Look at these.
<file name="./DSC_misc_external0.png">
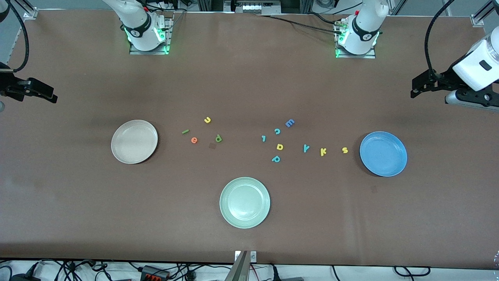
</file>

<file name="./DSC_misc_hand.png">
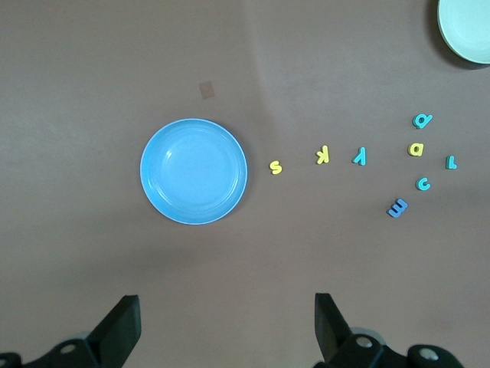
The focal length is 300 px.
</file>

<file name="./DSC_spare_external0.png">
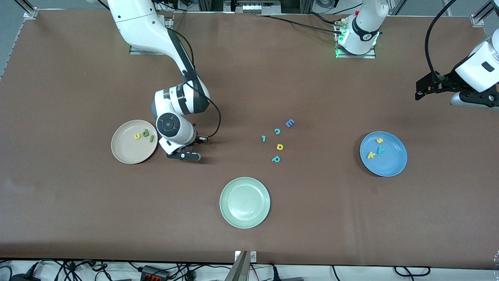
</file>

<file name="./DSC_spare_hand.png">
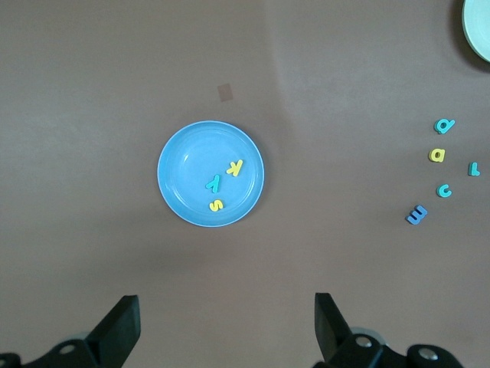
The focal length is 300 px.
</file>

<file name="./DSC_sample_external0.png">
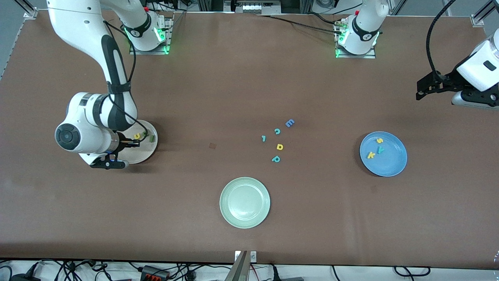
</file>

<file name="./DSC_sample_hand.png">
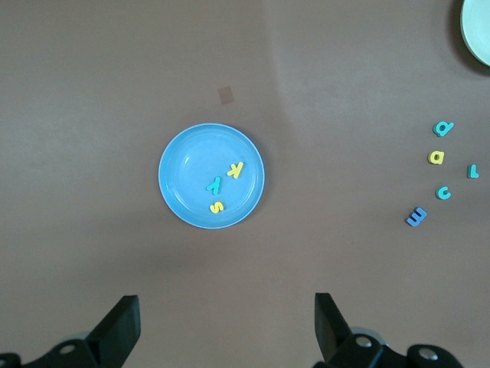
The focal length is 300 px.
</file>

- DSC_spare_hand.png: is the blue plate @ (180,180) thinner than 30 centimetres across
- Yes
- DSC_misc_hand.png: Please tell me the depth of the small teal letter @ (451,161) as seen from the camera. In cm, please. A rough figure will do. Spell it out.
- Fifty-eight centimetres
